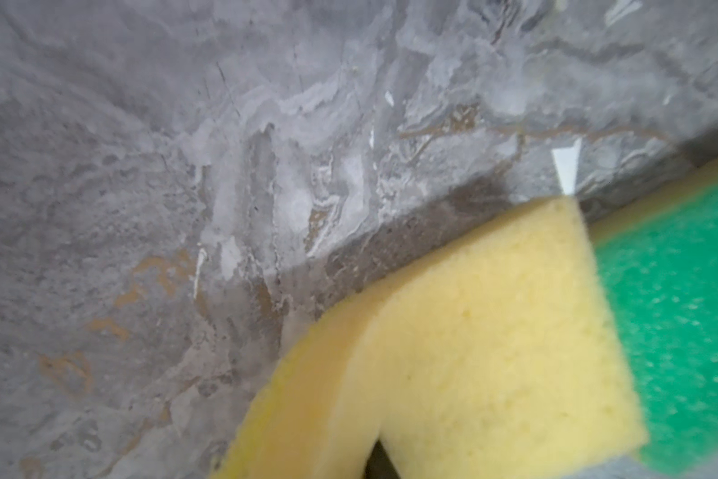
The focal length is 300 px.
The end effector points straight at the green sponge after shifting 3.8 in to the right and 2.3 in up.
The forward offset of the green sponge from the gripper's fingertips along the gripper's axis is 0.6 in.
